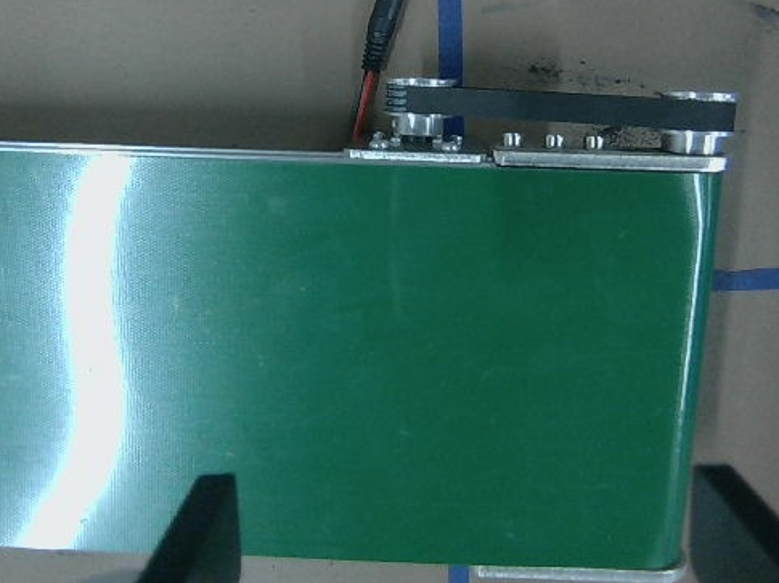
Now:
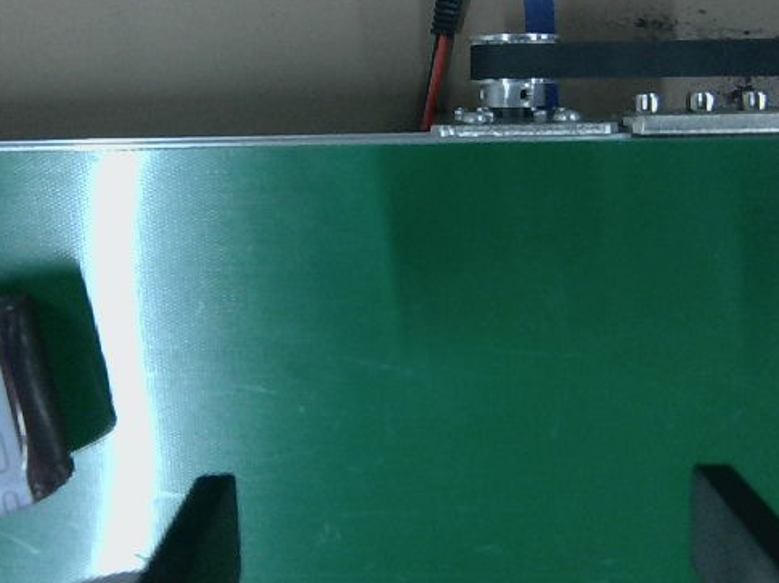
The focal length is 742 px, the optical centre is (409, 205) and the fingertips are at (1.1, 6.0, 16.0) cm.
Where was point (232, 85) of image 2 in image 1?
[199, 101]
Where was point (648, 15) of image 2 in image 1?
[538, 63]
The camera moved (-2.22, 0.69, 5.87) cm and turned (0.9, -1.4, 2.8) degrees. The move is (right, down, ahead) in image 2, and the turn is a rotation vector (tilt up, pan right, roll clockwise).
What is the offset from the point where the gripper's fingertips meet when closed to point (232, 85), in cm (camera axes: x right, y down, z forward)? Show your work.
In image 1: (199, 101)
Lens distortion: small
With the camera's turn undone = (199, 101) rotated by (-0.9, 1.4, -2.8) degrees = (214, 123)
Parallax in y = 123 - 85 = 38 px
Pixels from centre = 123 - 205 = -82 px
Depth = (focal length · move down - pixels from centre · move ahead) / parallax = (742 · 0.69 - (-82) · 5.87) / 38 = (511.98 - (-481.34)) / 38 = 993.32 / 38 = 26.1 cm
Right of the camera = (x - centre x) · depth / focal length = (232 - 409) · 26.1 / 742 = -6.2 cm
Down from the camera = (y - centre y) · depth / focal length = (85 - 205) · 26.1 / 742 = -4.2 cm
Offset = (right, down, depth) - fingertips = (-6.2, -4.2, 26.1) - (1.1, 6.0, 16.0) = (-7.3, -10.2, 10.1) cm
If I closed now, would that point be between the fingertips? no
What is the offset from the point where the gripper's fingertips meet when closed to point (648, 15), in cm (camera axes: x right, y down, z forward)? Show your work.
In image 1: (538, 63)
Lens distortion: small
With the camera's turn undone = (538, 63) rotated by (-0.9, 1.4, -2.8) degrees = (550, 68)
Parallax in x = 550 - 648 = -98 px
Pixels from centre = 550 - 409 = 141 px
Depth = (focal length · move right - pixels from centre · move ahead) / parallax = (742 · (-2.22) - 141 · 5.87) / (-98) = (-1647.24 - 827.67) / (-98) = -2474.91 / (-98) = 25.3 cm
Right of the camera = (x - centre x) · depth / focal length = (648 - 409) · 25.3 / 742 = 8.1 cm
Down from the camera = (y - centre y) · depth / focal length = (15 - 205) · 25.3 / 742 = -6.5 cm
Offset = (right, down, depth) - fingertips = (8.1, -6.5, 25.3) - (1.1, 6.0, 16.0) = (7.0, -12.5, 9.3) cm
If I closed now, would that point be between the fingertips? no
